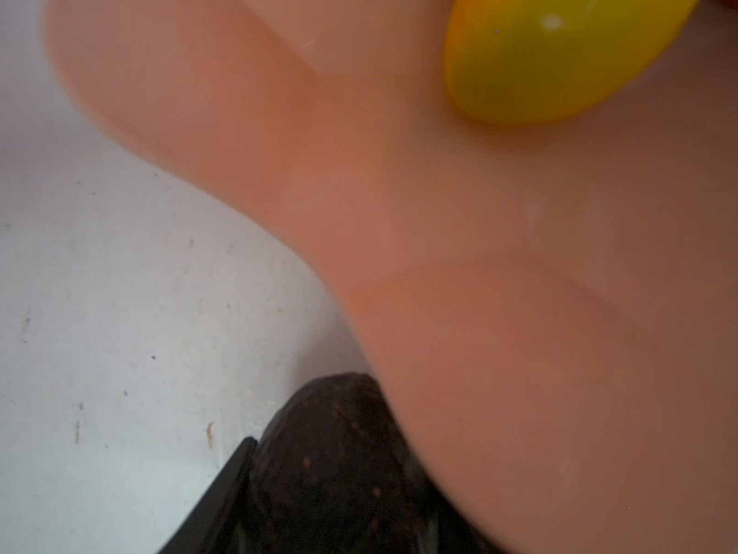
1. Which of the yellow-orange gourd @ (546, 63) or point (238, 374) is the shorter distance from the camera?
Should be the yellow-orange gourd @ (546, 63).
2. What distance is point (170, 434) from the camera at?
That's 0.123 m.
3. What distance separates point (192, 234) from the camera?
That's 0.119 m.
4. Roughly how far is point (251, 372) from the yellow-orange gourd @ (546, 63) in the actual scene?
~0.121 m
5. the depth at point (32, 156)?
It's roughly 0.130 m from the lens.
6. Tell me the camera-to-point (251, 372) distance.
0.117 m.
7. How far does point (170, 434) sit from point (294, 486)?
Looks like 0.091 m.
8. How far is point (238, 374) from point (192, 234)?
About 0.056 m apart.
